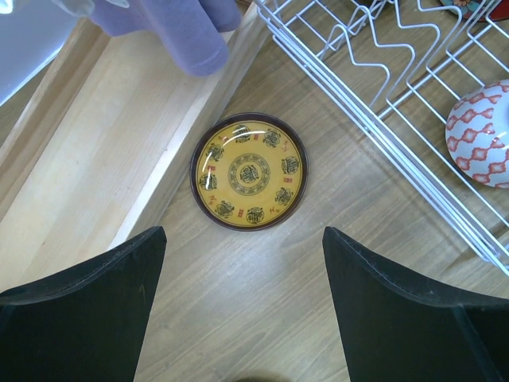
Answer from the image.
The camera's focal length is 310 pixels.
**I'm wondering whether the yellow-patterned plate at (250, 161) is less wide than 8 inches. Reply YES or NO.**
YES

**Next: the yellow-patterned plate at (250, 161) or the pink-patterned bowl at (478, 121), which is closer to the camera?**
the pink-patterned bowl

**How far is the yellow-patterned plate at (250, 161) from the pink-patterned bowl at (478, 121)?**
approx. 9.8 inches

